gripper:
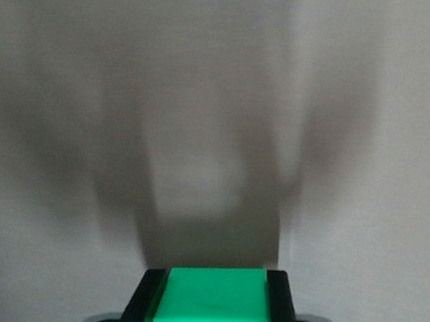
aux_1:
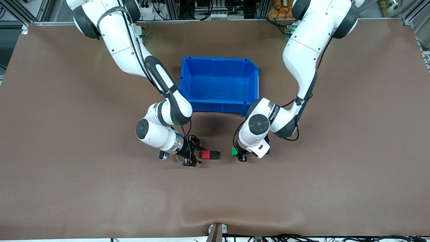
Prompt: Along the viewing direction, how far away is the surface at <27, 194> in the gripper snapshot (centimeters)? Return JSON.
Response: {"value_cm": 17.2}

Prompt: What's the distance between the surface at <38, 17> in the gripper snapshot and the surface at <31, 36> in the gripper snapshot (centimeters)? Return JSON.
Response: {"value_cm": 0.7}

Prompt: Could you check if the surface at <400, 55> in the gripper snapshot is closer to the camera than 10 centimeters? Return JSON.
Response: {"value": false}

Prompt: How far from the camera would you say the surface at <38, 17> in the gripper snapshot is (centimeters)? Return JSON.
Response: {"value_cm": 15.4}

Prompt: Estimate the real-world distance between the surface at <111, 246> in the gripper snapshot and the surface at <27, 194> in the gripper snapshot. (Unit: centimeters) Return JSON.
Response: {"value_cm": 3.7}

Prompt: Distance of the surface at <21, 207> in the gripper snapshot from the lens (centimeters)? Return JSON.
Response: {"value_cm": 17.4}

